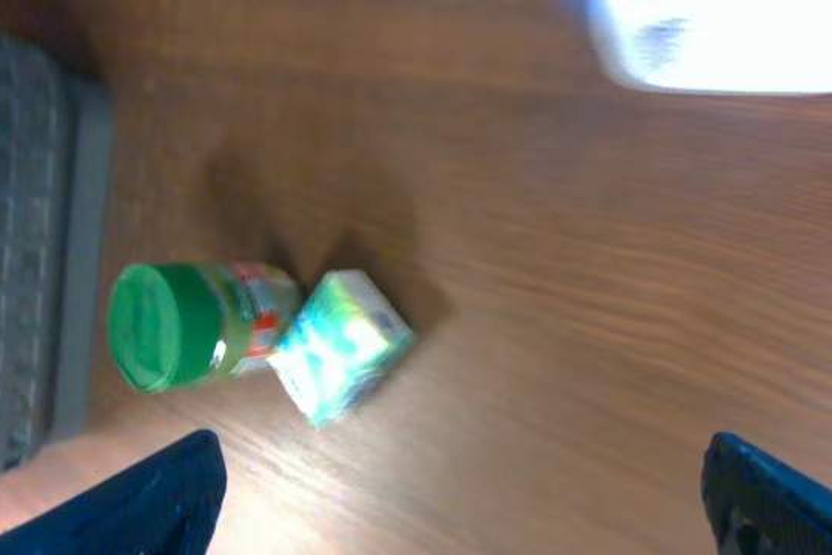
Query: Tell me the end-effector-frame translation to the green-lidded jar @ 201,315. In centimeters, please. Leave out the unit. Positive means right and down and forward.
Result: (-12.8, 4.9, 14.3)
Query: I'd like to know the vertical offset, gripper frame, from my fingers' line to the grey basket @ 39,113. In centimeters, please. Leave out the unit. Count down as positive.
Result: -2.9
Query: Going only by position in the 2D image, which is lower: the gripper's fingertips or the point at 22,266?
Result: the gripper's fingertips
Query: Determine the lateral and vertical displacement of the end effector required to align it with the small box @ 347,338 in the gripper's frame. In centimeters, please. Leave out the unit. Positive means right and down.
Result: (-5.8, 6.5)
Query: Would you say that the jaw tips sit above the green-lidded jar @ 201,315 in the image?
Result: no
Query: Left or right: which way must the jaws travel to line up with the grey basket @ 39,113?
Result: left
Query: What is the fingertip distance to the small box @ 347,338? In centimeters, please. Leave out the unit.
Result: 17.2
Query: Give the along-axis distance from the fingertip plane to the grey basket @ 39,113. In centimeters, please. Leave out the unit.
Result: 30.3
